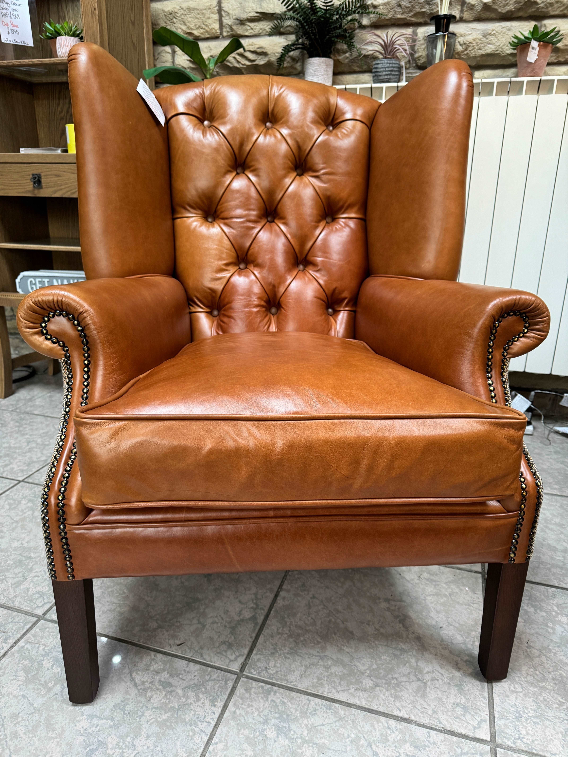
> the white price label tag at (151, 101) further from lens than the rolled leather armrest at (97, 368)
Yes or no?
yes
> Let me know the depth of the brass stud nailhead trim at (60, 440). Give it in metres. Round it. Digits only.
0.82
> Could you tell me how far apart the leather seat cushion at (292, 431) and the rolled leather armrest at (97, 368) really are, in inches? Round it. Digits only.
11
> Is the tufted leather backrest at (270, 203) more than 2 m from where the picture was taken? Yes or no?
no
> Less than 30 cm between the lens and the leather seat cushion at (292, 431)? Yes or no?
no
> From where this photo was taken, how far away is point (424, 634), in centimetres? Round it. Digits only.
97
